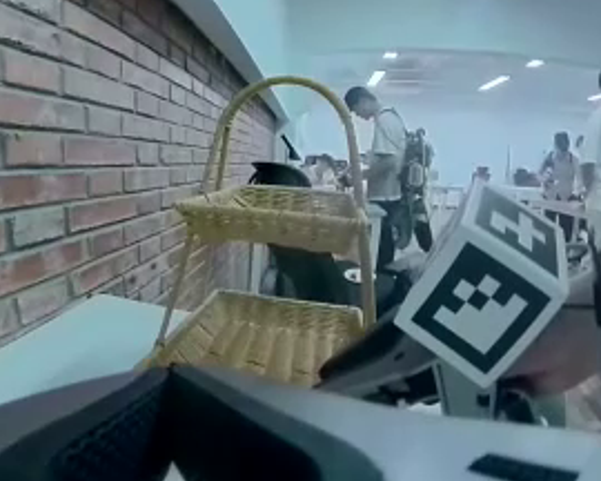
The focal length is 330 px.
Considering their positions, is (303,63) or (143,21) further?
(303,63)

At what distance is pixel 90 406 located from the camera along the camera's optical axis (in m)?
0.068

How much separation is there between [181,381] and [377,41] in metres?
3.651

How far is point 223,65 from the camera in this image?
4.278 ft

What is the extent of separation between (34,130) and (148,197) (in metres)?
0.387

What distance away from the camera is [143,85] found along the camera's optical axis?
664mm

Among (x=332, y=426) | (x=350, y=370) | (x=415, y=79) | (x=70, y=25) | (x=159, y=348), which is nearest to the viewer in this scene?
(x=332, y=426)

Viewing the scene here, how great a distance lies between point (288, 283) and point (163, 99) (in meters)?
0.977

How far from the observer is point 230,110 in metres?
0.344

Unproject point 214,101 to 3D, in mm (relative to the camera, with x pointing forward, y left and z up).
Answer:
(1228, 310, 548)

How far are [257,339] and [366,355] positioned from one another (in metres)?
0.206

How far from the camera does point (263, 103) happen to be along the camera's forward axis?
240.7 centimetres

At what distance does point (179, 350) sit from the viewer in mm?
370

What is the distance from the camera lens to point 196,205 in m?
0.268

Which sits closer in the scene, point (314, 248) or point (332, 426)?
point (332, 426)

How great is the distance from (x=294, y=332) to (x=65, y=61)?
0.556m

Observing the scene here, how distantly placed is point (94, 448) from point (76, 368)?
0.383 meters

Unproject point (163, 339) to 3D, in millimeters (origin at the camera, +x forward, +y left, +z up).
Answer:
(347, 144, -114)

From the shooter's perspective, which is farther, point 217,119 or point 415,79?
point 415,79

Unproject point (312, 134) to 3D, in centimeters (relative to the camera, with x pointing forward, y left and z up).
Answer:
(372.6, -17.1, 115.2)

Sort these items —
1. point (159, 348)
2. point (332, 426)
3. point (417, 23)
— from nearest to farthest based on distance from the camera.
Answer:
1. point (332, 426)
2. point (159, 348)
3. point (417, 23)

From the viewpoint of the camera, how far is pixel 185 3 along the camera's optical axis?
2.345 feet

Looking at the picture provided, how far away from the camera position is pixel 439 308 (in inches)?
7.34
